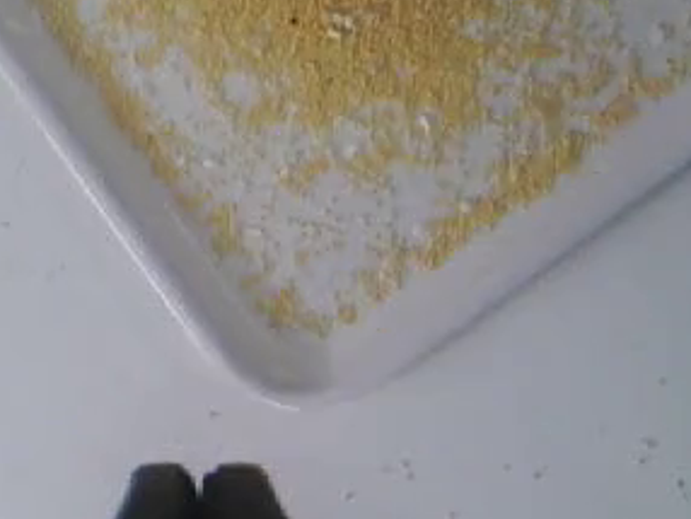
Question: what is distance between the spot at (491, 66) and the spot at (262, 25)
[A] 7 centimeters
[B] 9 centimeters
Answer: A

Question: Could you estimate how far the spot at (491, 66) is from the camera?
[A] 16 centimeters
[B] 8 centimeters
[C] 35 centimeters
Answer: C

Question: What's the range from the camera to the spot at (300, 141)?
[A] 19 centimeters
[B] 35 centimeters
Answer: B

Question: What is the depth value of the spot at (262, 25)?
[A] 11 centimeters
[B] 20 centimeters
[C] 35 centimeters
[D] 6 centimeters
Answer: C

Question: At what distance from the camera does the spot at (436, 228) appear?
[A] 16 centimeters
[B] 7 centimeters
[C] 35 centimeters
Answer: C

